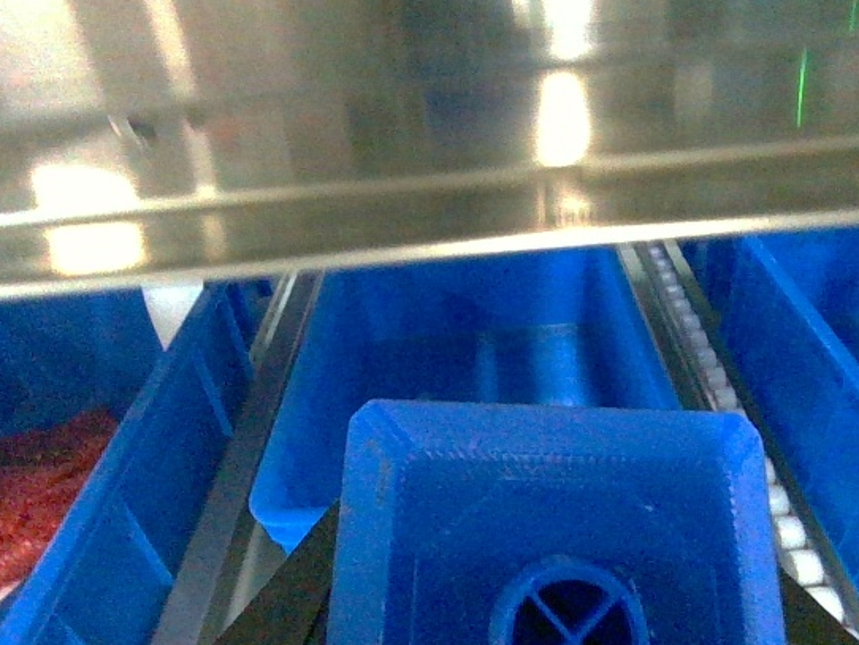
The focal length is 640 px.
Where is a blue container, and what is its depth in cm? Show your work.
Location: (538, 557)
Opposite edges: (336, 553), (772, 553)
Size in the image = 772 - 336 = 436 px
Actual size: about 4.4 cm
Distance = focal length * actual size / size in the image = 640 * 4.4 / 436 = 6.5 cm
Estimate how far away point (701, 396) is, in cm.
78.5
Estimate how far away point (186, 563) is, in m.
0.619
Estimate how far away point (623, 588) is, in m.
0.062
